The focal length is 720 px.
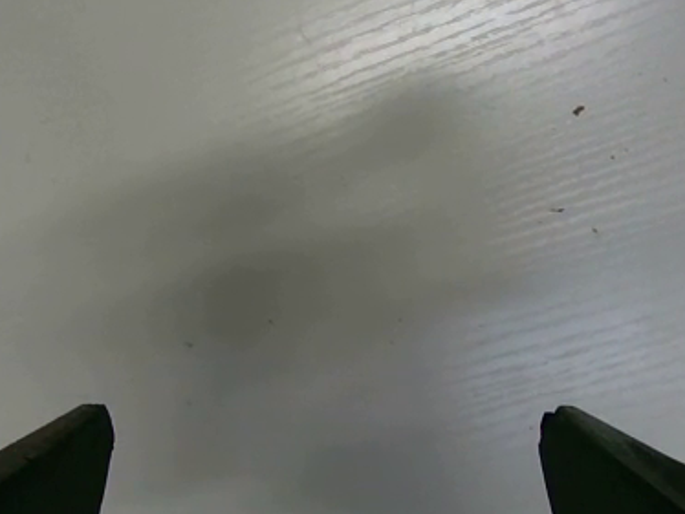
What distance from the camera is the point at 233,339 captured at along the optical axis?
22.9cm

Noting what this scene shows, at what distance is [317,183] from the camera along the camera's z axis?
21.7 centimetres

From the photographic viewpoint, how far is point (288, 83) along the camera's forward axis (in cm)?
21.2

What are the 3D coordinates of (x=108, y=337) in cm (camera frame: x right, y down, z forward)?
(-7.6, 2.6, 23.2)

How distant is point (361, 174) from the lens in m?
0.215

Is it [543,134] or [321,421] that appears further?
[321,421]

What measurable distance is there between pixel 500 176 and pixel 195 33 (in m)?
0.097

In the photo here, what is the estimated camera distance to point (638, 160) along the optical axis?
0.208 m

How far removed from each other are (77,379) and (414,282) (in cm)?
11.6

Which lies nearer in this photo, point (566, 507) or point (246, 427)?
point (566, 507)

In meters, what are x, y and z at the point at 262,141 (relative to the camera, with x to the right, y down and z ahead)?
(-0.024, -0.034, 0.216)

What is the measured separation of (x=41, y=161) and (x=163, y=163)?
0.039 metres

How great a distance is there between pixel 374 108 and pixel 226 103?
0.142ft

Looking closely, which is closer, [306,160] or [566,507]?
[566,507]

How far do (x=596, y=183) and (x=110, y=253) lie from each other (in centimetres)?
14.8

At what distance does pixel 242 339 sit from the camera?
0.229m

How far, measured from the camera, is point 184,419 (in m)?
0.236

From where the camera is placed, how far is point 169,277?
8.92 inches

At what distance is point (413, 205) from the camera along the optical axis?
21.6 cm

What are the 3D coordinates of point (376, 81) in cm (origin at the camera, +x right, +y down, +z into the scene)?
(1.0, -5.0, 20.9)

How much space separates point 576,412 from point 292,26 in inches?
5.26

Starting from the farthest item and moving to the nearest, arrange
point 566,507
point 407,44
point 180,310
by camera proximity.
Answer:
point 180,310 > point 407,44 > point 566,507

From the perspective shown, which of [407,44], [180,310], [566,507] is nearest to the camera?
[566,507]
